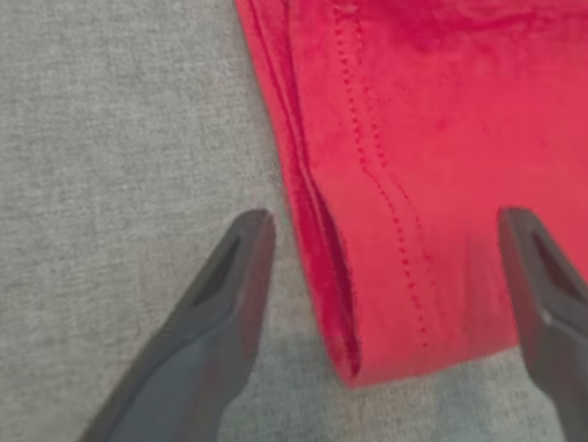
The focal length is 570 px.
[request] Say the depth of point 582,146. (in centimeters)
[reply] 14.2
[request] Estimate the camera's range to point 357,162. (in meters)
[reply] 0.136
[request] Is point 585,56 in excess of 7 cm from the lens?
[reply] Yes.
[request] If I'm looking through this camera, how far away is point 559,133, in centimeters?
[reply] 14.2
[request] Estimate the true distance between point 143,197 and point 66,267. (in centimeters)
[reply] 2.1
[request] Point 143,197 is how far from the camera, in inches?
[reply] 5.4
